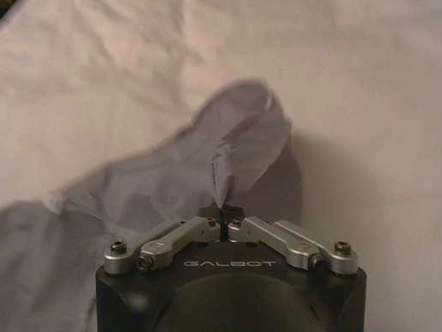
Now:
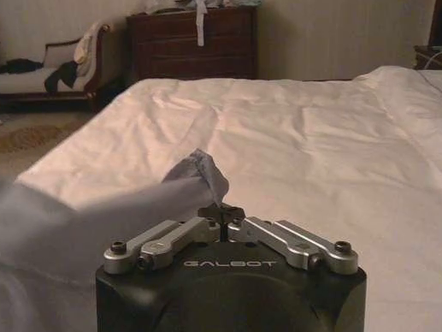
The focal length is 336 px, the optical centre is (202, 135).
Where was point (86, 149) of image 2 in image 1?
[11, 53]
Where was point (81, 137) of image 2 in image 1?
[0, 39]
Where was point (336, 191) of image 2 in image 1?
[394, 34]
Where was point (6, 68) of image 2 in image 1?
out of view
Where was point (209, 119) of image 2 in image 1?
out of view
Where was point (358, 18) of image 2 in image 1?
out of view
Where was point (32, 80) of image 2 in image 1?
out of view
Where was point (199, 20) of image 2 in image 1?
out of view
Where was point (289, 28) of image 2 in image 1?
out of view
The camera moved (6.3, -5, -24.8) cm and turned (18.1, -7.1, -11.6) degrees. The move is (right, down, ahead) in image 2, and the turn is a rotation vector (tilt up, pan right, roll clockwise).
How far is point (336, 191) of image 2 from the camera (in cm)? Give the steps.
In image 1: (394, 34)
Lens distortion: small
Without the rotation = (394, 34) rotated by (-18.1, 7.1, 11.6) degrees = (454, 186)
Parallax in x = 454 - 336 = 118 px
Pixels from centre = 454 - 202 = 252 px
Depth = (focal length * move right - pixels from centre * move ahead) / parallax = (336 * 6.3 - 252 * (-24.8)) / 118 = (2116.8 - (-6249.6)) / 118 = 8366.4 / 118 = 70.9 cm
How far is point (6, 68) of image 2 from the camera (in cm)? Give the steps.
In image 1: out of view, so can't triangulate
Depth by eye ≈ 383.6 cm
